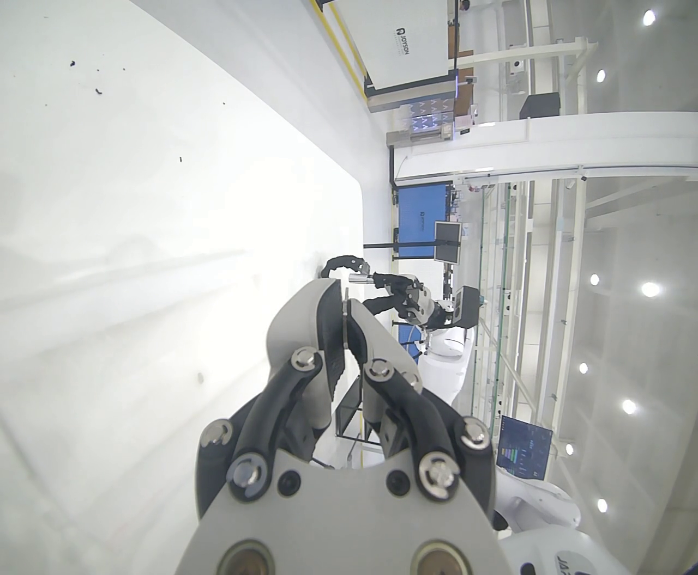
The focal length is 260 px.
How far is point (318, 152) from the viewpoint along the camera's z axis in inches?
20.23

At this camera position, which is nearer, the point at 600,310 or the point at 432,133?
the point at 432,133

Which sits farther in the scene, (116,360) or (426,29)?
(426,29)

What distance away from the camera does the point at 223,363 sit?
284 millimetres

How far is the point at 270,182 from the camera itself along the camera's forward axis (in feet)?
1.223

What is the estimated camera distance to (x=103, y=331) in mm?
181

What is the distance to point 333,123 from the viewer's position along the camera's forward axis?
2.361 m

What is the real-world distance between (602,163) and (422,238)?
2678mm

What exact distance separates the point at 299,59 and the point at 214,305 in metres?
2.313

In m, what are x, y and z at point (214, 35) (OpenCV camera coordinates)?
(-0.615, -1.244, 1.129)

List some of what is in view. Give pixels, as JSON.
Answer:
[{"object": "lock", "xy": [359, 279]}]

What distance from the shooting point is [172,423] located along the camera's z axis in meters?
0.228

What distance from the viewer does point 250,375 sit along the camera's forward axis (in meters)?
0.329

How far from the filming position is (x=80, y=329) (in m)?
0.168

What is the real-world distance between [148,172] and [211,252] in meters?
0.089

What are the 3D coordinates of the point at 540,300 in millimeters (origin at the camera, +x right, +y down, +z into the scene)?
(4343, 16, 5672)

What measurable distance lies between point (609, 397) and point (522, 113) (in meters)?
5.114

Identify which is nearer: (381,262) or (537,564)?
(537,564)
